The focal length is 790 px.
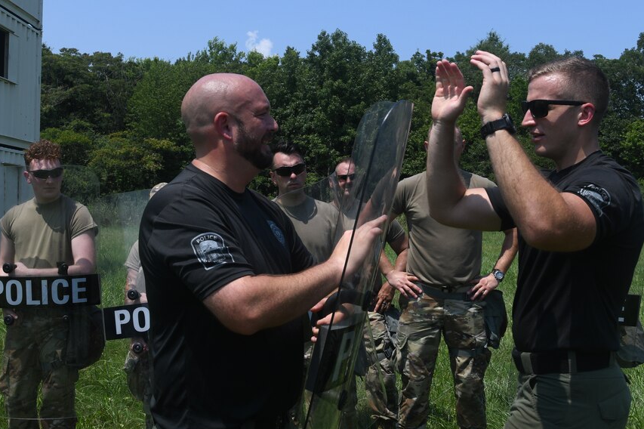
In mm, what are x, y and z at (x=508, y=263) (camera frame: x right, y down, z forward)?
(1337, 354, 5713)

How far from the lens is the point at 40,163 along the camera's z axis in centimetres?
487

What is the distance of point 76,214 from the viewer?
197 inches

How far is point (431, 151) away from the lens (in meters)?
2.85

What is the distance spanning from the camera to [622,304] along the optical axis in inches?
101

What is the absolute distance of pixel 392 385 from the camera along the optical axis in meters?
6.03

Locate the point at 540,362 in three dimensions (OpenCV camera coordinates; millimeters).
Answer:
(703, 474, 2564)

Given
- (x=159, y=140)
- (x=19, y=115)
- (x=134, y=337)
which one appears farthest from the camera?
(x=159, y=140)

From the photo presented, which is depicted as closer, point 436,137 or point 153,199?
point 153,199

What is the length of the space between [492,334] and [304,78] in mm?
48669

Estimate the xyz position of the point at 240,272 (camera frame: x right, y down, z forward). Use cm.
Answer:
(-21, 15, 207)

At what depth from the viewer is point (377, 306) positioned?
5.91 m

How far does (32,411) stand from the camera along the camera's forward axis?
4925mm

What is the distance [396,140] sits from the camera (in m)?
2.35

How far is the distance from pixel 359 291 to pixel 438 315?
10.1ft

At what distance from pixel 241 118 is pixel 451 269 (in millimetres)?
3077

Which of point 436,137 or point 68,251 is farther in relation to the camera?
point 68,251

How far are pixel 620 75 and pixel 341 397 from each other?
238 ft

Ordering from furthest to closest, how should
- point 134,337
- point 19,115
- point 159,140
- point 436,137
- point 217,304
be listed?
point 159,140 → point 19,115 → point 134,337 → point 436,137 → point 217,304

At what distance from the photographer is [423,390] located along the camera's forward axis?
17.3 feet

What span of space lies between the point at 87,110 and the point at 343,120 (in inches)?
1090

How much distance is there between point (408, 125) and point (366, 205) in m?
0.37
